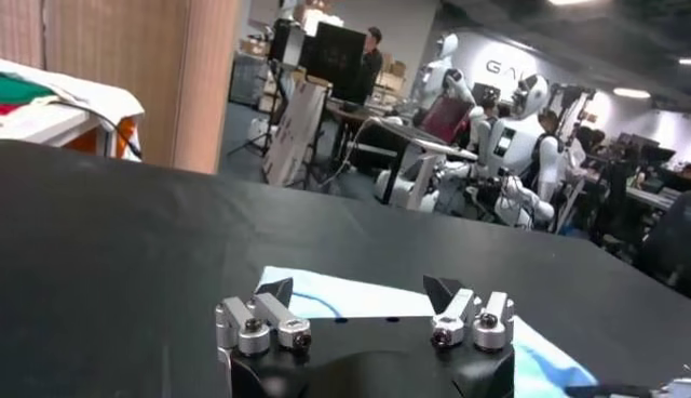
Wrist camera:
Input: i need the depth for the spot at <293, 35>
Output: 2.94 m.
Input: Quick one: depth of the spot at <287, 220>?
Output: 0.52 m.
Input: how far the spot at <293, 35> from the spot at <217, 381>
Output: 3.10 m.
Input: How much distance separates the camera from the spot at <667, 93>?
Output: 4.77 m.
